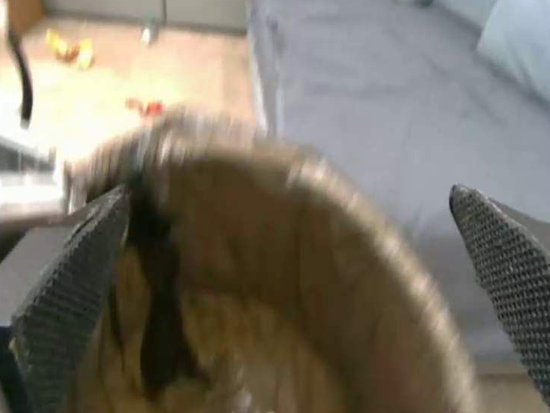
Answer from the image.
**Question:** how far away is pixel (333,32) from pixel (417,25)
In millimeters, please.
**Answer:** 259 millimeters

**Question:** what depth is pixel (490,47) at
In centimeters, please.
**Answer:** 85.6 centimeters

